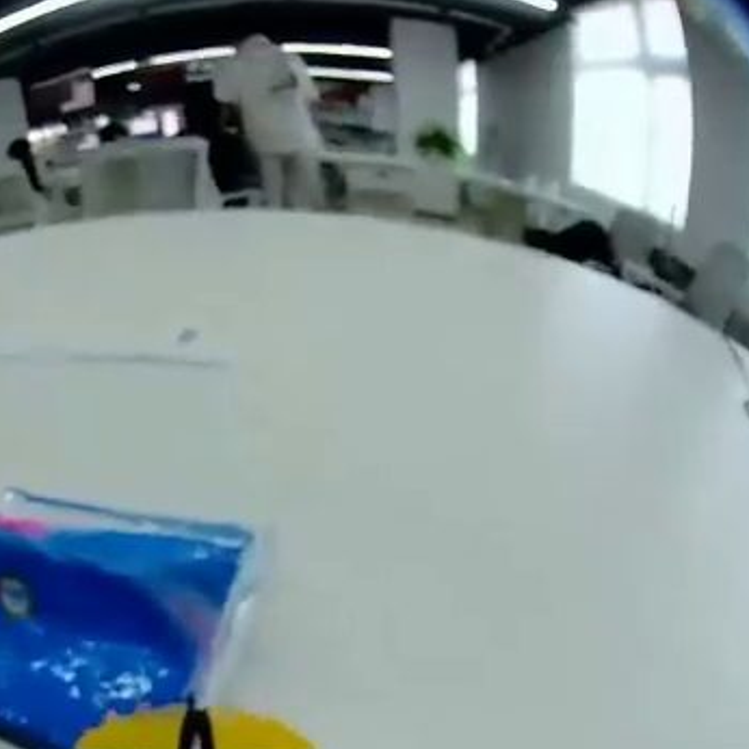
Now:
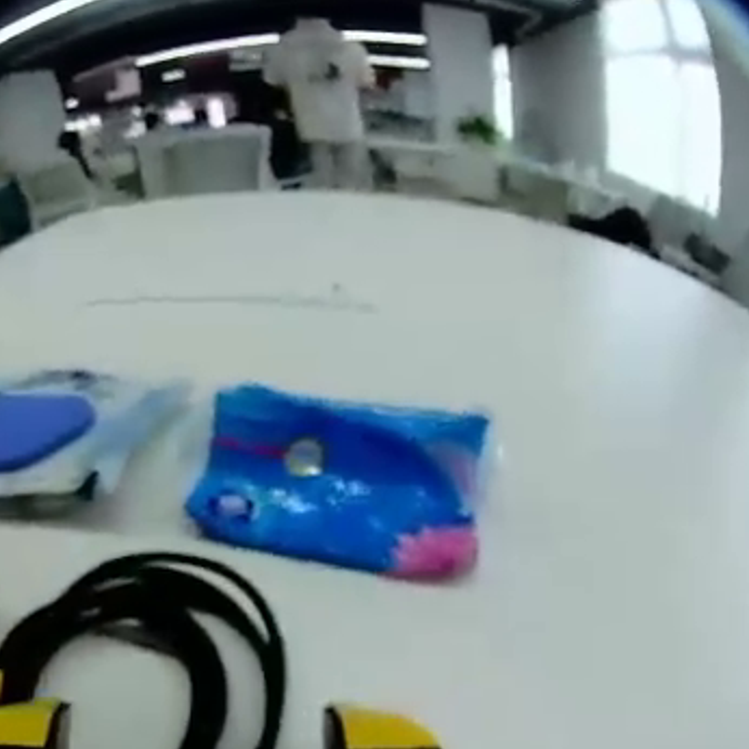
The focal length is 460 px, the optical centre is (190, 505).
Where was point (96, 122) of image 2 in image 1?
[60, 131]
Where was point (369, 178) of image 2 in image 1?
[320, 192]
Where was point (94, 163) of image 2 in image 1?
[44, 175]
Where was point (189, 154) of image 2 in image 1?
[123, 170]
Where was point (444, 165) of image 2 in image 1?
[399, 178]
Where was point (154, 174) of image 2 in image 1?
[92, 190]
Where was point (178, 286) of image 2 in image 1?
[24, 340]
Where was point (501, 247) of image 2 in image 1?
[419, 270]
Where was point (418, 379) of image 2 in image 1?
[223, 470]
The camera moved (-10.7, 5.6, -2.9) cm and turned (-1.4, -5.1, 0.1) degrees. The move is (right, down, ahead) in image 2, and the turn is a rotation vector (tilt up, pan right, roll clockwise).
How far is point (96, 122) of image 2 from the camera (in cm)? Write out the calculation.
In image 1: (60, 131)
Lens distortion: too large to triangulate
Estimated depth ≈ 246.5 cm
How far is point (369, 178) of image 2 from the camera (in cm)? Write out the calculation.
In image 1: (320, 192)
Lens distortion: too large to triangulate
Estimated depth ≈ 197.9 cm
